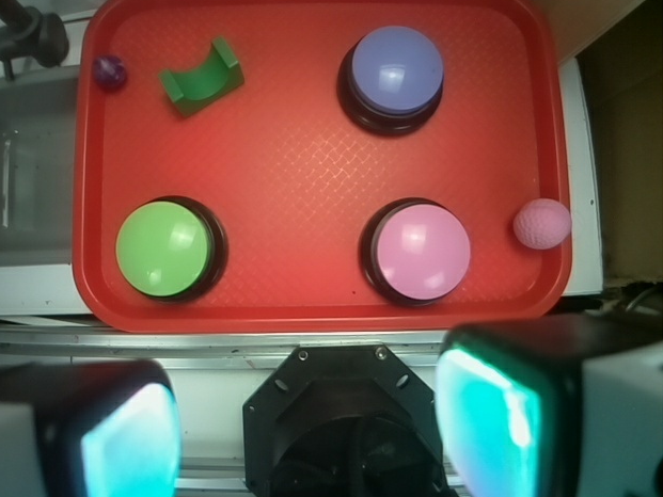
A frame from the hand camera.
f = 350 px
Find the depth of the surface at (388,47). 26.9 cm
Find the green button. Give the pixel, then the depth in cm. (163,249), 24.7 cm
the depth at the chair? not in view
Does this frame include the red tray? yes
